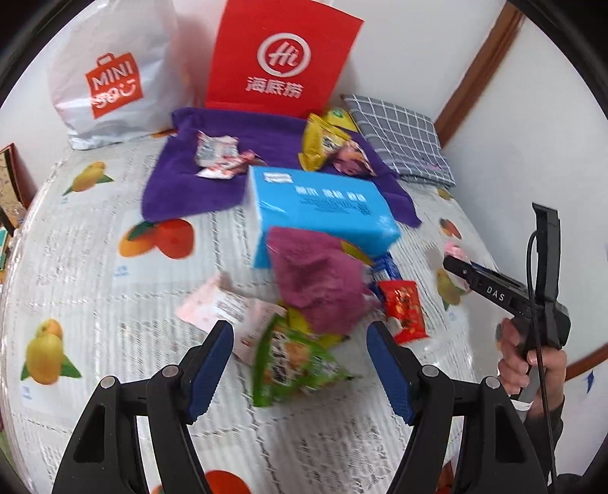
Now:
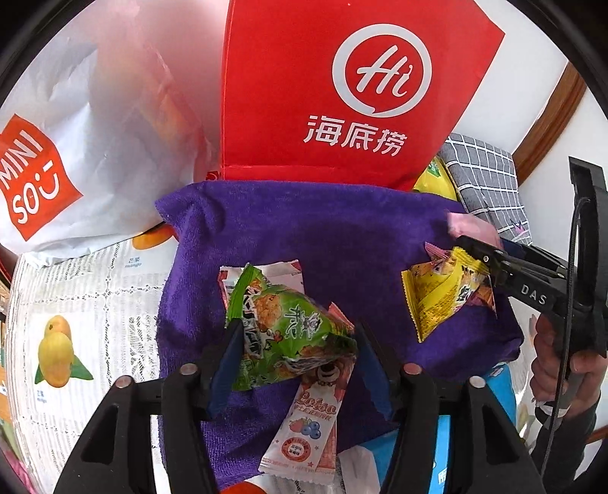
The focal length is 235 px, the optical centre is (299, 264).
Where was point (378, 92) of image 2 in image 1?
[281, 64]
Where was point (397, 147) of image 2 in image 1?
[298, 93]
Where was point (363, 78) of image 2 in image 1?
[273, 58]
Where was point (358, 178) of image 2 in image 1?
[277, 111]
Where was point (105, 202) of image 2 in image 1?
[152, 103]
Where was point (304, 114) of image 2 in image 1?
[246, 76]
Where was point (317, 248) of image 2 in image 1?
[250, 139]
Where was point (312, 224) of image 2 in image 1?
[249, 131]
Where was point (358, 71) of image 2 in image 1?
[270, 55]
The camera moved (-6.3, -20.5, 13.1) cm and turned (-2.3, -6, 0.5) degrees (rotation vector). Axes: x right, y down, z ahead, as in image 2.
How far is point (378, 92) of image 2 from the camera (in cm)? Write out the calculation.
Same point in image 1: (281, 64)
Lens distortion: too large to triangulate
Depth ≈ 13.5 cm
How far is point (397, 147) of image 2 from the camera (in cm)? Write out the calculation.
Same point in image 1: (298, 93)
Lens distortion: too large to triangulate
Depth ≈ 18.7 cm
